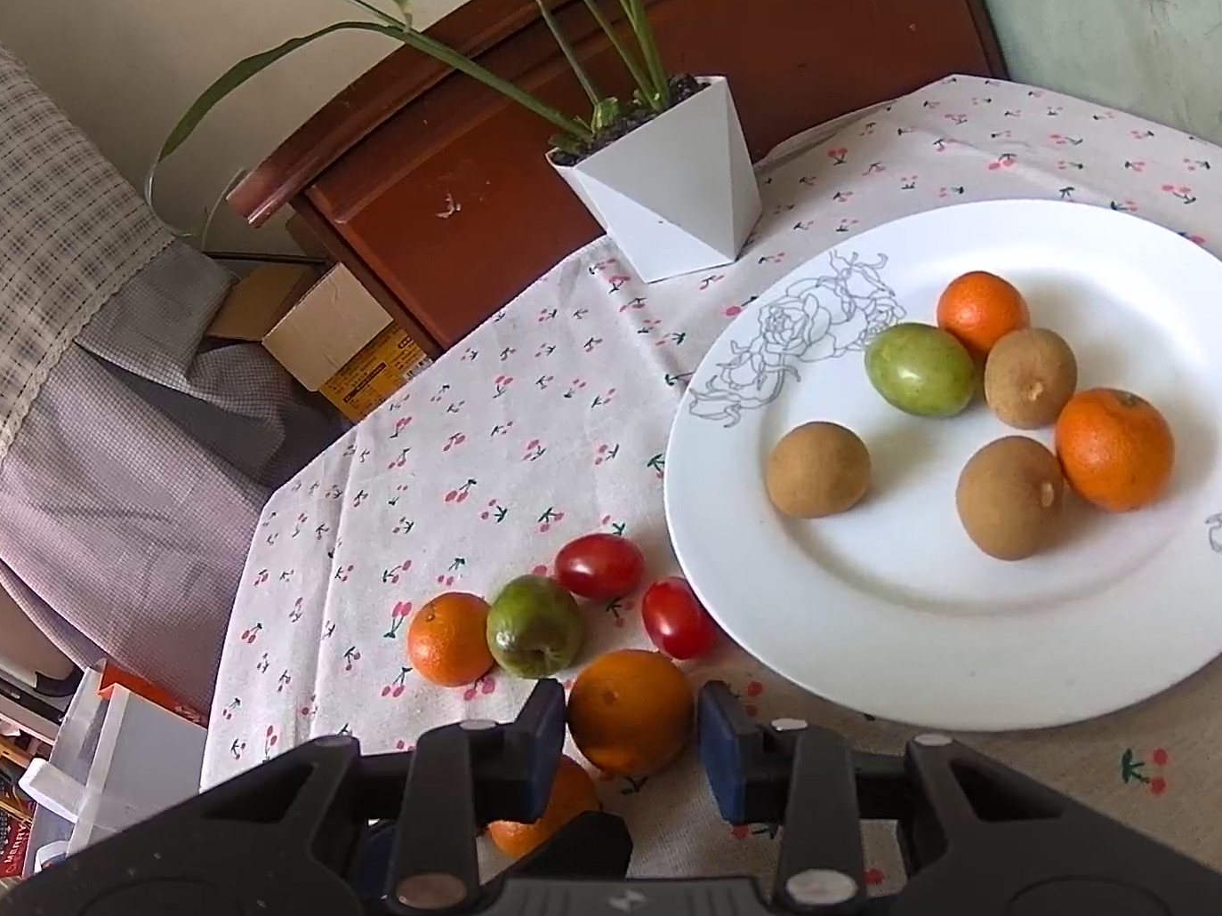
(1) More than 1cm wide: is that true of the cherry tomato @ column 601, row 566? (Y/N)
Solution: Y.
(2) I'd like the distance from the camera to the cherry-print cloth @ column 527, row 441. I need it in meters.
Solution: Roughly 0.29m from the viewpoint.
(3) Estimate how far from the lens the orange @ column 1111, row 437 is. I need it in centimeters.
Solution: Roughly 12cm.
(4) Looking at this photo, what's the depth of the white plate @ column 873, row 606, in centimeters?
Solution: Around 15cm.
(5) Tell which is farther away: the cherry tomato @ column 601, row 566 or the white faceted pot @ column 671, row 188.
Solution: The farther one is the white faceted pot.
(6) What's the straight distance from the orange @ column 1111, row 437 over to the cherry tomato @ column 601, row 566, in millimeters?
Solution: roughly 146mm
